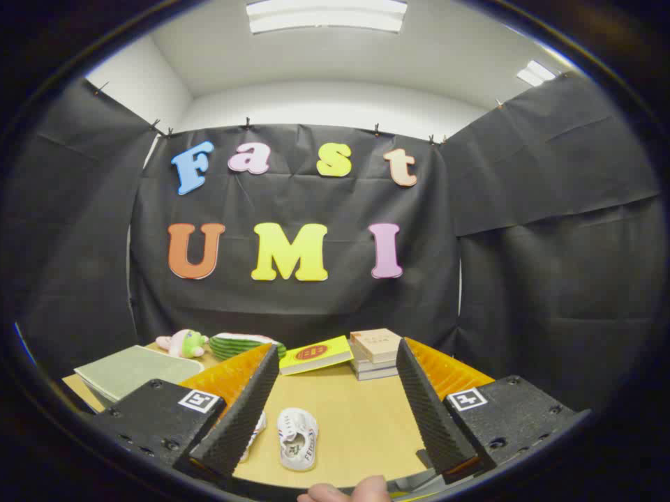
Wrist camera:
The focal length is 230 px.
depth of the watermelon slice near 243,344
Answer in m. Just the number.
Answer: 0.698
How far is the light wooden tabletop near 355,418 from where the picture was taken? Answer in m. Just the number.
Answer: 0.375
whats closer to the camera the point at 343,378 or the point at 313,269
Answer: point at 343,378
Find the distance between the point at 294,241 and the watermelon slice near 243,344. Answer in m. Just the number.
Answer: 0.577
